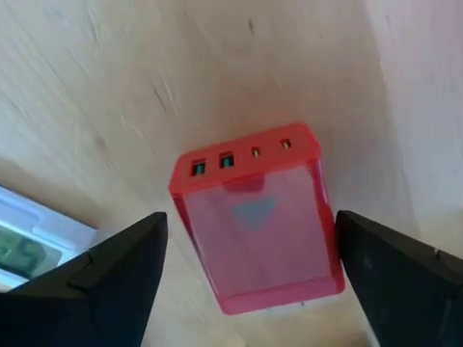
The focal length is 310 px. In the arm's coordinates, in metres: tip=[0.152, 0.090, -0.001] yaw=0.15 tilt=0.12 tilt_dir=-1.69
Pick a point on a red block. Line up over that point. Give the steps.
Red block: pixel (252, 200)
Going straight down, the gripper lands at: (256, 225)
Offset right in the image ≈ -0.002 m
Offset up in the image ≈ 0.019 m
Image right, in the arm's axes = (cos(yaw), sin(yaw)) = (cos(0.15), sin(0.15)) = (0.989, 0.149)
Image up, in the arm's axes = (-sin(yaw), cos(yaw)) = (-0.149, 0.989)
Move = offset right × image right + offset up × image up = -0.002 × (0.989, 0.149) + 0.019 × (-0.149, 0.989) = (-0.005, 0.018) m
Goal = tip + move = (0.152, 0.090) + (-0.005, 0.018) = (0.147, 0.108) m
Length of the move = √((-0.005)² + 0.018²) = 0.019 m
Lined up before the move (within 0.02 m)? 0.019 < 0.02, so yes
